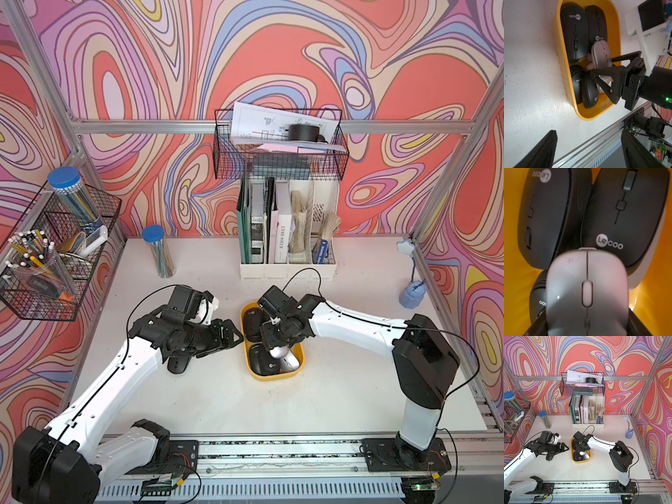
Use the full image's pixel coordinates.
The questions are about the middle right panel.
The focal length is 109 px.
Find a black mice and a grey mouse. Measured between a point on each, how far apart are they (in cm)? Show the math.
Black mice: at (546, 213), depth ≈ 8.2 cm
Grey mouse: at (587, 289), depth ≈ 8.2 cm
Gap in the image plane ≈ 6.1 cm
Depth gap = 8.2 - 8.2 = 0.0 cm
Distance = √(gap in the image plane² + depth gap²) = √(6.1² + 0.0²) = 6.1 cm
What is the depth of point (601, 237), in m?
0.089
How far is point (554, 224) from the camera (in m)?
0.082
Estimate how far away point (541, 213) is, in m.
0.083
